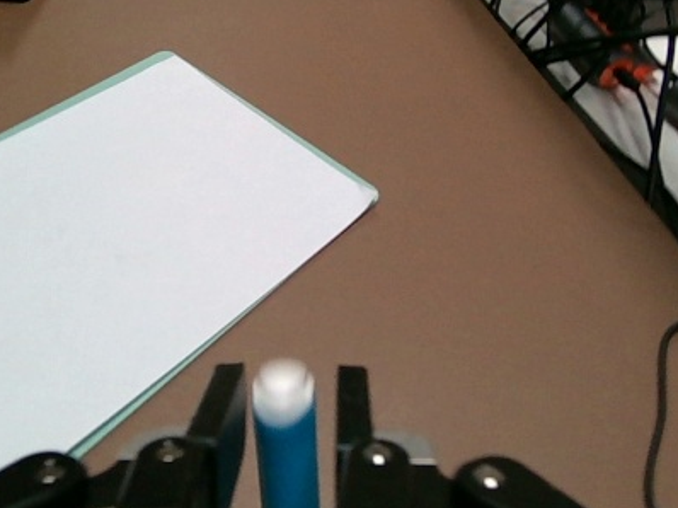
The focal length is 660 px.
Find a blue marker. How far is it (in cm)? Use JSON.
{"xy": [283, 394], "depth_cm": 15.2}
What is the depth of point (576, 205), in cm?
43.8
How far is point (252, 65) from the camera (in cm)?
51.9
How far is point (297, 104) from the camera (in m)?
0.49
